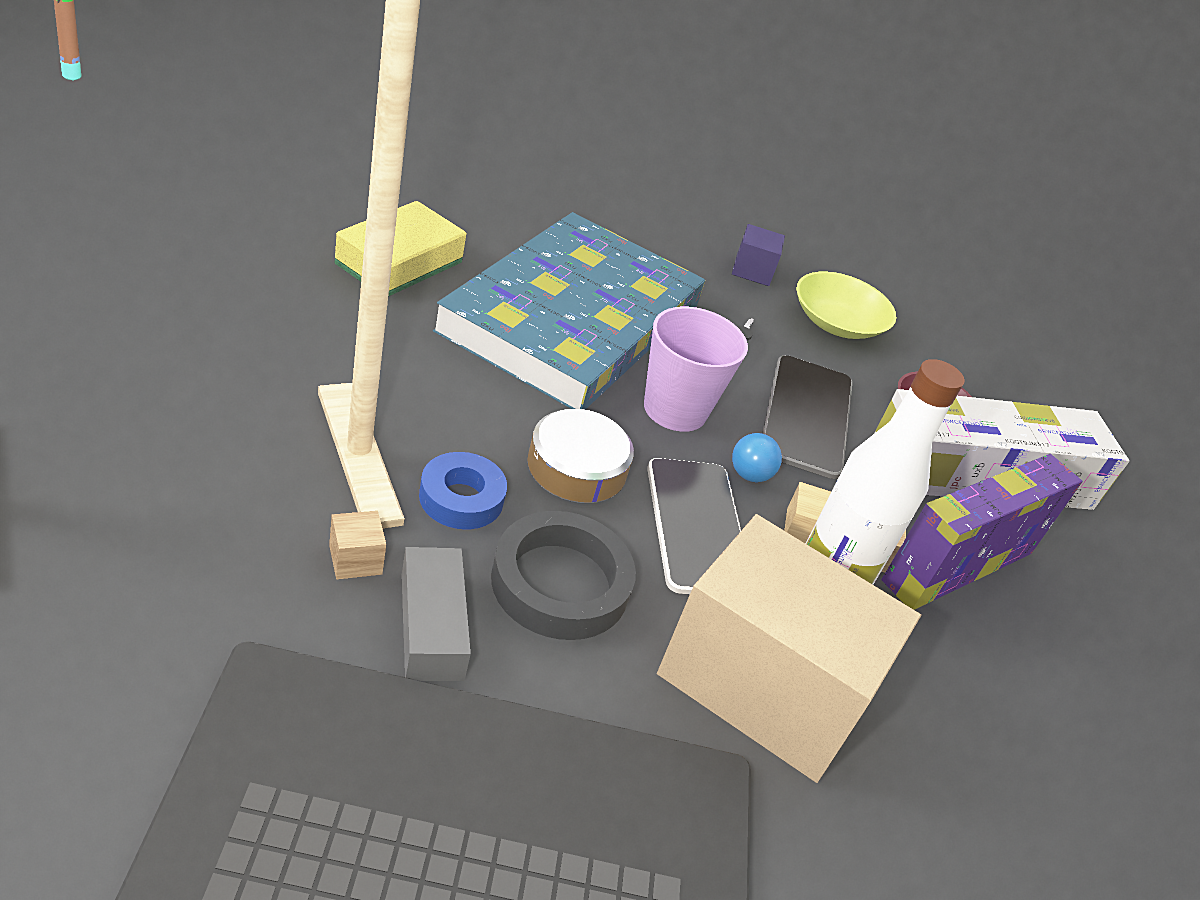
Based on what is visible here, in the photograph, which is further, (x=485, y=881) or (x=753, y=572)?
(x=753, y=572)

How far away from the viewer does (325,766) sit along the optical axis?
66.6 cm

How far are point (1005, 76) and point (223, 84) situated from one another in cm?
131.4

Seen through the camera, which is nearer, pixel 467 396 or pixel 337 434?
pixel 337 434

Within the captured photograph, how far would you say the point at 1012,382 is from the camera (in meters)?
1.18

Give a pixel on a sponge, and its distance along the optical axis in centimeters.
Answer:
(413, 249), 104.9 centimeters

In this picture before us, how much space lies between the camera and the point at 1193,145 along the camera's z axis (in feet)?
6.06

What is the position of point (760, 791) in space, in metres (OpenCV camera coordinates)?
(0.107, 0.228, 0.734)

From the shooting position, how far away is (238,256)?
3.419ft

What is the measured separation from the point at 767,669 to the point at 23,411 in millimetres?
590

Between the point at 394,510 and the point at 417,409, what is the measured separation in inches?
5.28

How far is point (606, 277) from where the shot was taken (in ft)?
3.59

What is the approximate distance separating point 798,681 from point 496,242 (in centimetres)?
62.7

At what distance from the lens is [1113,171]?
5.519 feet

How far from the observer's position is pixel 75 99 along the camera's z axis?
118.5cm

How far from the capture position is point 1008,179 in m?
1.57

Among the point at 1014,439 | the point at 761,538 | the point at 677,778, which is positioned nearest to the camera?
the point at 677,778

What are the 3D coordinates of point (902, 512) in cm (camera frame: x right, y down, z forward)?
(21.4, 4.4, 77.7)

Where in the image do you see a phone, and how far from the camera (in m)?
[809, 415], 1.040 m
